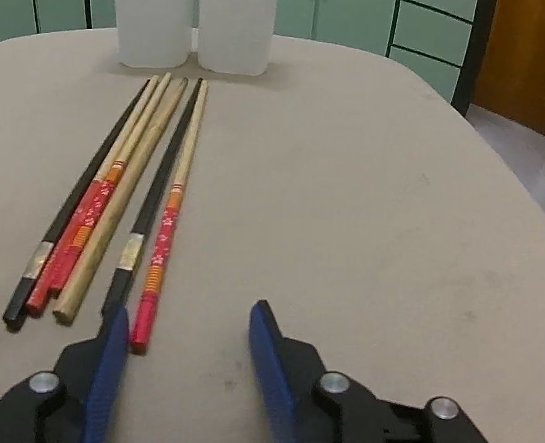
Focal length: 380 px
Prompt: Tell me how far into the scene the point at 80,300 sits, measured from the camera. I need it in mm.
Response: roughly 122mm

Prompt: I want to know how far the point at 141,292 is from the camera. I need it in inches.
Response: roughly 5.0in

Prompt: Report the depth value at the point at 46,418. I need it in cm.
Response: roughly 6.0cm

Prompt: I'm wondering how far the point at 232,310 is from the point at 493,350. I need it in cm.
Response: roughly 11.4cm

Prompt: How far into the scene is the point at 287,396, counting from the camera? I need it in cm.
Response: roughly 7.9cm

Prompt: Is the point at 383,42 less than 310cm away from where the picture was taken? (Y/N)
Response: Y

